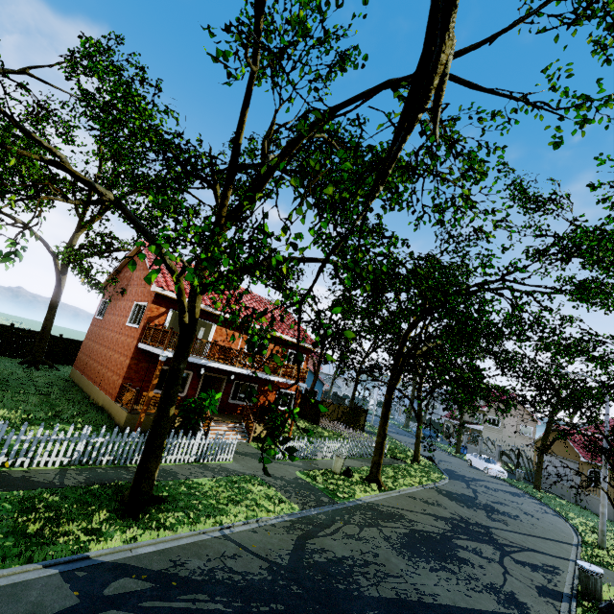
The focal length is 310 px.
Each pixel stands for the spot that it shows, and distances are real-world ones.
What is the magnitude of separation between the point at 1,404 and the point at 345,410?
26327 mm

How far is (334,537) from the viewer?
955 centimetres

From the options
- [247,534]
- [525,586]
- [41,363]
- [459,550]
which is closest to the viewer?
[247,534]

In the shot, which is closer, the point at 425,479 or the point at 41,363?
the point at 425,479

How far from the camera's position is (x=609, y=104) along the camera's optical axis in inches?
239

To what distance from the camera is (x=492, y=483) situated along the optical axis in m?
25.4

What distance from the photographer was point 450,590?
8.34m

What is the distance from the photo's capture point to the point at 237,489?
1097cm

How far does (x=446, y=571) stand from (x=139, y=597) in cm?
861

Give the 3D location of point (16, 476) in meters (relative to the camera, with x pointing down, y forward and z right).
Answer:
(4.47, 8.11, -7.67)

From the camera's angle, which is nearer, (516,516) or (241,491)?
(241,491)

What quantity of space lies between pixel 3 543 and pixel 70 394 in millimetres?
13187

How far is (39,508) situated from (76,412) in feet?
27.9

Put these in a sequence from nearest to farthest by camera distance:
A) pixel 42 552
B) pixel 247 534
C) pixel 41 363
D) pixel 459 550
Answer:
pixel 42 552 < pixel 247 534 < pixel 459 550 < pixel 41 363

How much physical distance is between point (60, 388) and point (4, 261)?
17746 millimetres

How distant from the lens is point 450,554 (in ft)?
34.2

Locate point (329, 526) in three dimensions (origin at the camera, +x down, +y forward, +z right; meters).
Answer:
(7.30, 10.23, 0.75)

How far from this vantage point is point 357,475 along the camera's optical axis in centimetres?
1678

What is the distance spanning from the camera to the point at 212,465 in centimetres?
1251

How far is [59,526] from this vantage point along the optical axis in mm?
6695

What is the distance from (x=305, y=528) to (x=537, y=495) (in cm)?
2514

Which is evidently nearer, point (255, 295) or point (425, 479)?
point (425, 479)

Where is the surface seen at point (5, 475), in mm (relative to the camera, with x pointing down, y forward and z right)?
(4396, 8016, -7878)
